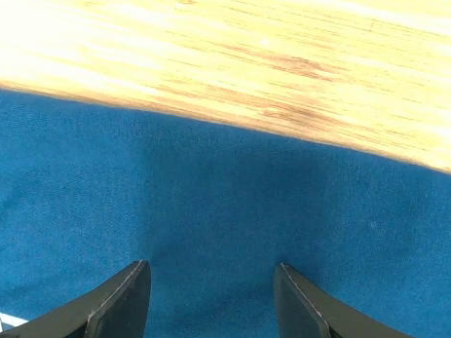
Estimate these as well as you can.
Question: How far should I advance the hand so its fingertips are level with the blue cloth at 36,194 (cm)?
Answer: 3.1

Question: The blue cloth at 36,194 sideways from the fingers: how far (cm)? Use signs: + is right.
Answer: -7.3

